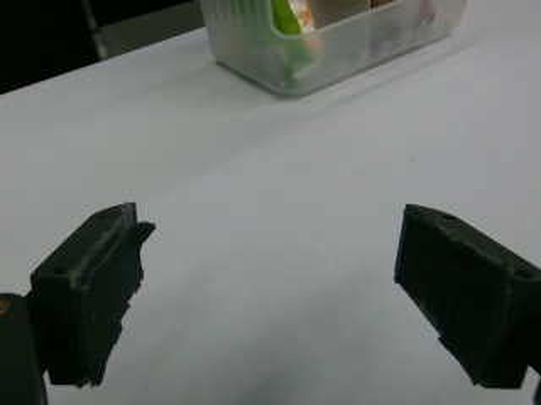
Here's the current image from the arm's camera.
[request] What is the distance between the camera and the bin at x=350, y=58? Use mm.
[reply] 299 millimetres
[request] what's the real distance point x=338, y=306 to point x=364, y=59
Use mm.
[reply] 227 millimetres
[request] am i right that point x=450, y=43 is further from camera than point x=338, y=306
(yes/no)
[reply] yes
